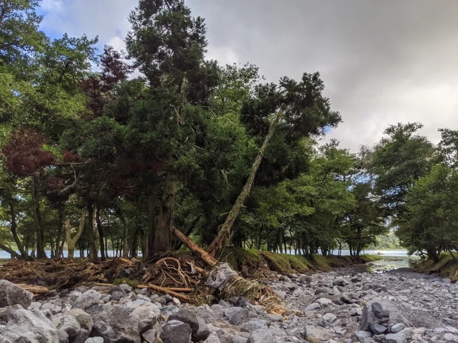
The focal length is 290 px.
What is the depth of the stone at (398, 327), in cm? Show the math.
Edge pixels: (389, 331), (404, 324)
Real size ≈ 30.5 cm
Size in pixels = √((404 - 389)² + (331 - 324)²) = 17 px
Distance from the camera = focal length · real size / size in pixels = 290 · 30.5 / 17 = 520.3 cm
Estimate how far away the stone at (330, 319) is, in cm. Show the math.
Edge pixels: (322, 319), (337, 319)
Real size ≈ 34.4 cm
Size in pixels = 337 - 322 = 15 px
Distance from the camera = focal length · real size / size in pixels = 290 · 34.4 / 15 = 665.1 cm
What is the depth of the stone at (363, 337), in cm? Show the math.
Edge pixels: (355, 335), (371, 335)
Real size ≈ 29.7 cm
Size in pixels = 371 - 355 = 16 px
Distance from the camera = focal length · real size / size in pixels = 290 · 29.7 / 16 = 538.3 cm
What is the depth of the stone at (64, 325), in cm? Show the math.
Edge pixels: (54, 318), (77, 334)
Real size ≈ 34.2 cm
Size in pixels = √((77 - 54)² + (334 - 318)²) = 28 px
Distance from the camera = focal length · real size / size in pixels = 290 · 34.2 / 28 = 354.2 cm
